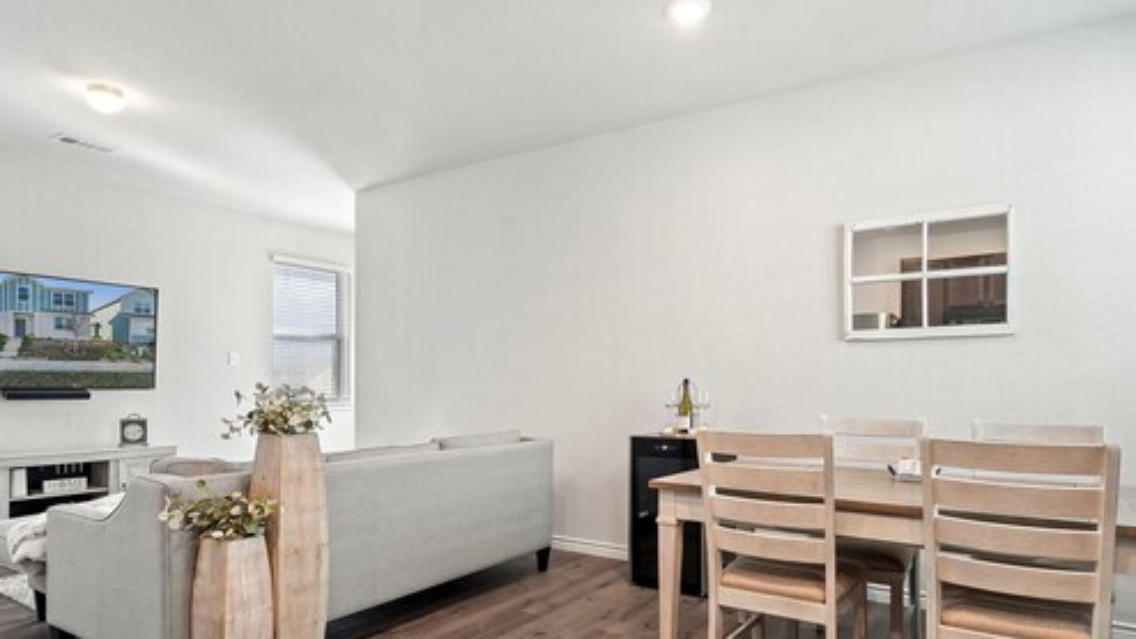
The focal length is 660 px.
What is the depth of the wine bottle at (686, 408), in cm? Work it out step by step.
Edge pixels: (685, 377), (685, 433)
Real size ≈ 32.8 cm
Size in pixels = 433 - 377 = 56 px
Distance from the camera = focal length * real size / size in pixels = 660 * 32.8 / 56 = 386.6 cm
